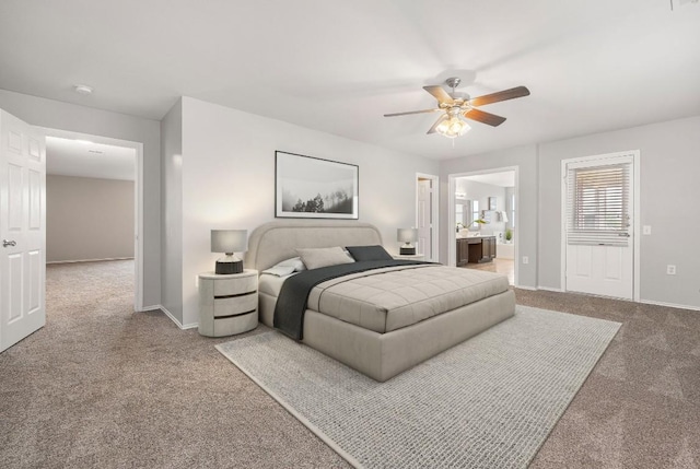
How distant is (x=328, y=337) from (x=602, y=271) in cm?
461

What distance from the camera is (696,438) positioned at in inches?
65.2

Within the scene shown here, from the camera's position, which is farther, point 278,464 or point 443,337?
point 443,337

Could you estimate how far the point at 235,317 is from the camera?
10.5 feet

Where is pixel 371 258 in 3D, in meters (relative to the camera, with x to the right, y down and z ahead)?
(0.29, 0.33, 4.38)

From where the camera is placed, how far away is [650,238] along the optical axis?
4.46 meters

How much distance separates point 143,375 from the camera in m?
2.36

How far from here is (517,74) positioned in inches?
117

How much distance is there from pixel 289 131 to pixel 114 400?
11.5 ft

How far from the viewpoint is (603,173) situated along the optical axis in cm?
486

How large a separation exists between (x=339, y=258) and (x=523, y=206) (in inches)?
143

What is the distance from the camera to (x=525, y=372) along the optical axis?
7.79 feet

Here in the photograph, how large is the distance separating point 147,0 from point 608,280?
20.6ft

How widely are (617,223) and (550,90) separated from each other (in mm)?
2723

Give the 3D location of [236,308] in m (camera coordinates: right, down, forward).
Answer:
(-1.12, 0.74, 3.20)

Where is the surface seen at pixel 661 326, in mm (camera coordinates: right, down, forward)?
(3356, 991, 3469)

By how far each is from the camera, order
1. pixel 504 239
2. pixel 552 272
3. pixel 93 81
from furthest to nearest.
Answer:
pixel 504 239 → pixel 552 272 → pixel 93 81

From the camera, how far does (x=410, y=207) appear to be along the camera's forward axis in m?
6.19

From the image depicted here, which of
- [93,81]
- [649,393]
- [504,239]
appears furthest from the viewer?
[504,239]

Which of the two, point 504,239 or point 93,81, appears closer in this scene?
point 93,81

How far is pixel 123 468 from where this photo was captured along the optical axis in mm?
1454

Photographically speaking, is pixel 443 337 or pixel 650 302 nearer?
pixel 443 337

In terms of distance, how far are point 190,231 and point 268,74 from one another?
1.84 metres
